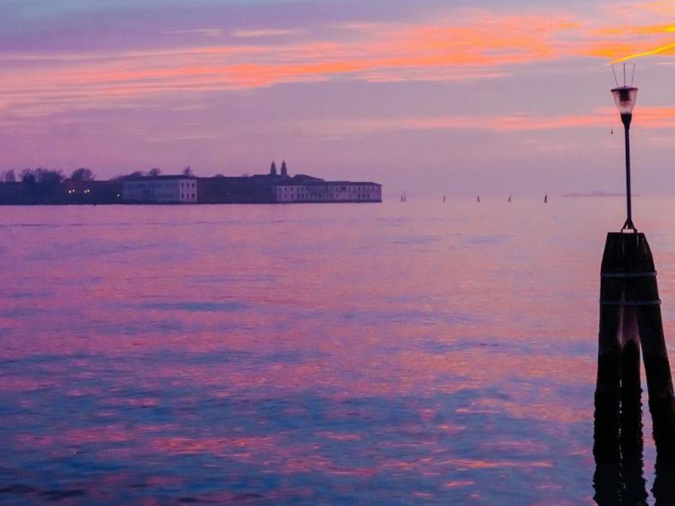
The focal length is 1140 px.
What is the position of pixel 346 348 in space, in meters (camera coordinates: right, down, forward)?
(0.28, 2.72, 32.78)

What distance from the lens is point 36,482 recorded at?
17.0 meters

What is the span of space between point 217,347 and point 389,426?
13.0 metres

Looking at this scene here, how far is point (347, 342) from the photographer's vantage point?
34055mm

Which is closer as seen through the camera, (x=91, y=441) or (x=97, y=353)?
(x=91, y=441)

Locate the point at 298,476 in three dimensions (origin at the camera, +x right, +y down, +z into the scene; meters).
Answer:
(-0.57, 3.31, 17.12)

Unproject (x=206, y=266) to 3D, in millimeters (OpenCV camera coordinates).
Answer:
(-8709, 909, 76882)

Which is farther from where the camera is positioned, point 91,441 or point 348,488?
point 91,441

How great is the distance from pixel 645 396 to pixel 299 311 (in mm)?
22320

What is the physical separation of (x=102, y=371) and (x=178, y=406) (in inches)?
228

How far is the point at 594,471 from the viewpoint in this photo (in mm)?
16989

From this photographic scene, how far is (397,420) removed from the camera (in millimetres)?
21584

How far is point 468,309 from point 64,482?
28.7 meters

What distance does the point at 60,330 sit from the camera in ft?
125

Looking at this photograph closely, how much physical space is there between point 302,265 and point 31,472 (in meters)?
58.9

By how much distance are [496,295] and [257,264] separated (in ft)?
103

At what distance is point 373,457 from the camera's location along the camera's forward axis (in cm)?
1837

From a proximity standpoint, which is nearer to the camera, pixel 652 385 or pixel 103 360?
pixel 652 385

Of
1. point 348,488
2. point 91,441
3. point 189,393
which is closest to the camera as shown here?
point 348,488

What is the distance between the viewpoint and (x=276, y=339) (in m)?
35.1

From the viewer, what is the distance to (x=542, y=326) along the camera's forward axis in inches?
1478

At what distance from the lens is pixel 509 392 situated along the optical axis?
79.8 ft

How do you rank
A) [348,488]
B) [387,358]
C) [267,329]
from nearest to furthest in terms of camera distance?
1. [348,488]
2. [387,358]
3. [267,329]
